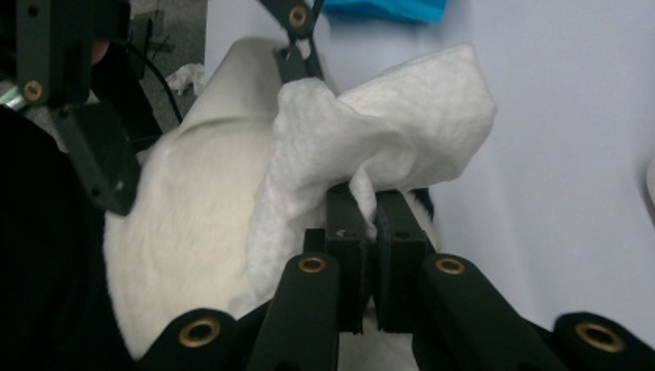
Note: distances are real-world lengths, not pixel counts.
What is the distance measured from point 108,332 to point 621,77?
0.476 meters

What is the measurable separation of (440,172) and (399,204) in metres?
0.023

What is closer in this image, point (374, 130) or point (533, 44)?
point (374, 130)

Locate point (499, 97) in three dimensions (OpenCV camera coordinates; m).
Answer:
(0.137, -0.070, 0.270)

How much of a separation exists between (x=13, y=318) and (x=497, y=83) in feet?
1.361

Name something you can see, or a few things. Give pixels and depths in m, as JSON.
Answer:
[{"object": "white wipe", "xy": [379, 144], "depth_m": 0.090}]

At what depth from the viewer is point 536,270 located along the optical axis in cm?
21.5

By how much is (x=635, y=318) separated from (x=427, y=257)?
8.36 inches

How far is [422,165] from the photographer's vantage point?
10.0 cm

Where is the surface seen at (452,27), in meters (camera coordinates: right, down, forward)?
(0.113, -0.142, 0.304)

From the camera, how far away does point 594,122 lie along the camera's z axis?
254 millimetres

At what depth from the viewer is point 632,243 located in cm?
21.7

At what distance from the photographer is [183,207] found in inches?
4.35

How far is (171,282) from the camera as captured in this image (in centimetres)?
11.0

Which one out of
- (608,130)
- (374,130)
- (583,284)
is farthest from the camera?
(608,130)

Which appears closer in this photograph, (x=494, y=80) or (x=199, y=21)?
(x=494, y=80)

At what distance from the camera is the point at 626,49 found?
278 mm

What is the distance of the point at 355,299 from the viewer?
78 mm
